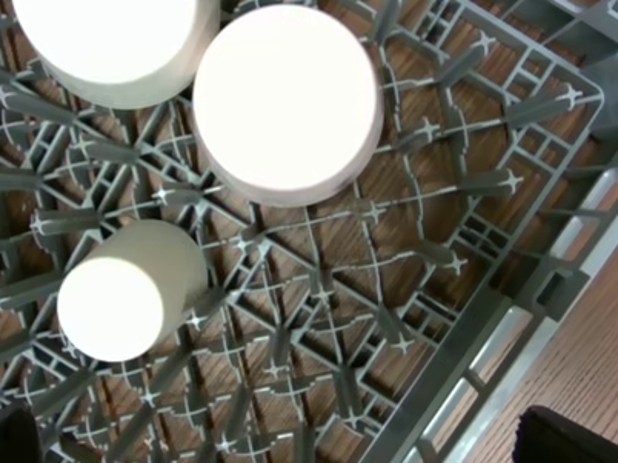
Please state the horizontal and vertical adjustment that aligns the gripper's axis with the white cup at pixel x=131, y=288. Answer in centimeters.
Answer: Go 7.5 centimeters left and 5.4 centimeters down.
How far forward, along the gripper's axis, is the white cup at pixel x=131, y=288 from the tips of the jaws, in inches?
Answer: 6.0 inches more.
